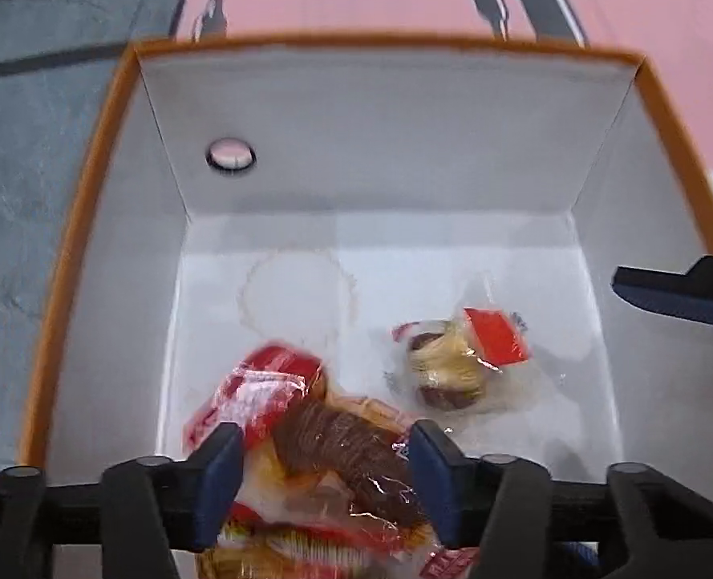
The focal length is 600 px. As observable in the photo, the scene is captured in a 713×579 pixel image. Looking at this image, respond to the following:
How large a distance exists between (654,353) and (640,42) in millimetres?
298

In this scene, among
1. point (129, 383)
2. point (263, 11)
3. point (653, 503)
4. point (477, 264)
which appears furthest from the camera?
point (263, 11)

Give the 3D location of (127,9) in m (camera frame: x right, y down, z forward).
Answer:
(-0.455, -0.569, 1.054)

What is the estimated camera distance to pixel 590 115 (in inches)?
9.52

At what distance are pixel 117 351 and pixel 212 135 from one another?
106 millimetres

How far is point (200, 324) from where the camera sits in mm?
273

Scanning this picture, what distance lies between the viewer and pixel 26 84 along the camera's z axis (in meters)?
0.945

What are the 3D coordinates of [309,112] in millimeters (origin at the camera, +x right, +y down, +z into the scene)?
(-19, -74, 245)

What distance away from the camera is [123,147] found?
0.667 feet

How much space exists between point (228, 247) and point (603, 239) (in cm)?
18.3

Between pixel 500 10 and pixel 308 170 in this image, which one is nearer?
pixel 308 170

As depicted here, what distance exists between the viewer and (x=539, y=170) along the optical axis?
0.276 meters

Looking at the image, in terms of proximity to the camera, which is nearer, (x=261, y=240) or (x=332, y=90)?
(x=332, y=90)

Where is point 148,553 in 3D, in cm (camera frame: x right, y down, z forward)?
(-2.7, 3.5, 7.0)

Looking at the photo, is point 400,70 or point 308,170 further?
point 308,170

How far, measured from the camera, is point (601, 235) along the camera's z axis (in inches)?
10.71

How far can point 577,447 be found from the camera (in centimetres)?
24.8

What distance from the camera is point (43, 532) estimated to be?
77mm

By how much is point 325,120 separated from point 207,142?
0.053 meters

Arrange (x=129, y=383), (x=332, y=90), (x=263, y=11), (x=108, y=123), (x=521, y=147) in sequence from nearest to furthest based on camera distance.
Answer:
(x=108, y=123) → (x=129, y=383) → (x=332, y=90) → (x=521, y=147) → (x=263, y=11)

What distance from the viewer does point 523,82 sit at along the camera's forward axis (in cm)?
22.8

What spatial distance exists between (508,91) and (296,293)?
134 mm

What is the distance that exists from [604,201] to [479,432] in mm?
122
